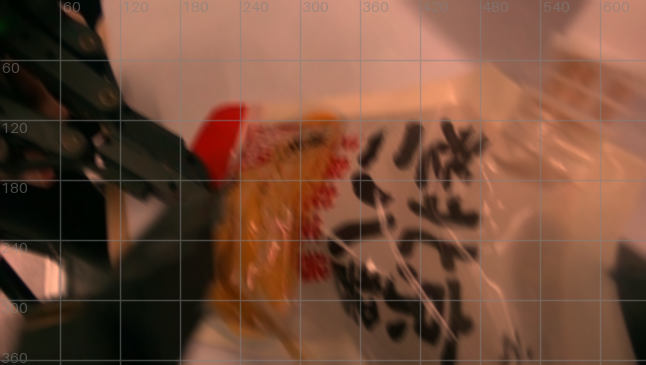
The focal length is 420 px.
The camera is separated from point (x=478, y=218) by 103 mm.
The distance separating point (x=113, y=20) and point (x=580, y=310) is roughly 300 mm.
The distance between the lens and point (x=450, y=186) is 107 mm.
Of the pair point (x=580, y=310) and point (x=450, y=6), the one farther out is point (x=450, y=6).
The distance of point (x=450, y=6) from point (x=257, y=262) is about 113 mm.
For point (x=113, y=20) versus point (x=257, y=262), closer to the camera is point (x=257, y=262).
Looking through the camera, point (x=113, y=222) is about 185 mm away.
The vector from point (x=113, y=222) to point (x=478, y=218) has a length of 156 mm.
